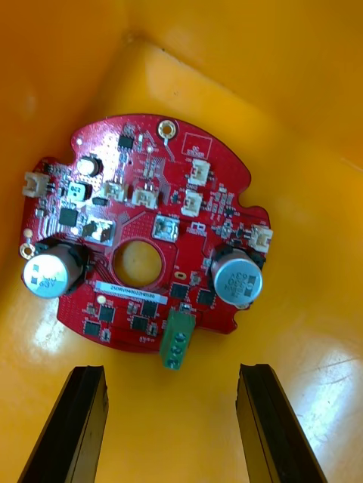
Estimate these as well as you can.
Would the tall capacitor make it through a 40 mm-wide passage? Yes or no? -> yes
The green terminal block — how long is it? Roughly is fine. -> 20 mm, roughly.
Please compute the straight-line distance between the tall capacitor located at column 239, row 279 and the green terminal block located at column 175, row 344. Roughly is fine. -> Best guess: 32 mm.
